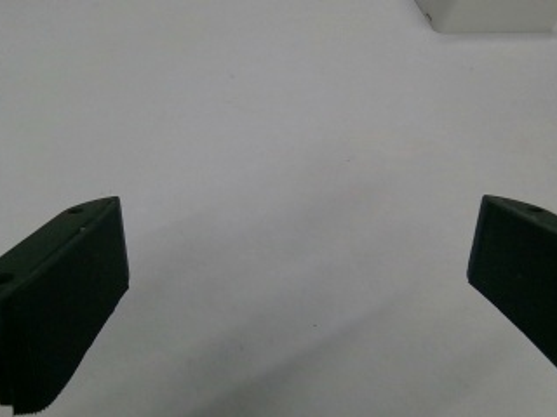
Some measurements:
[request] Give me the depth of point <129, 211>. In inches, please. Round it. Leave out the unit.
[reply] 6
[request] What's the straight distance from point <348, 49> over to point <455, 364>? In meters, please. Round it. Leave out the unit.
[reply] 0.17
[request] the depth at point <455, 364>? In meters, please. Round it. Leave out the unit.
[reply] 0.13
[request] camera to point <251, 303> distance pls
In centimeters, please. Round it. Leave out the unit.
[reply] 13
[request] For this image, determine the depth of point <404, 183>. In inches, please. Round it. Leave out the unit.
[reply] 7
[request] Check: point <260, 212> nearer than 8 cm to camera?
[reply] nope
